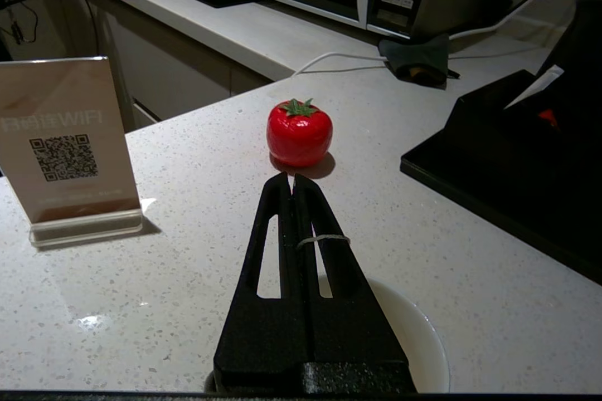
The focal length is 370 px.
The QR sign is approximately 0.043 m in width.
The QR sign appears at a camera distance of 0.298 m.
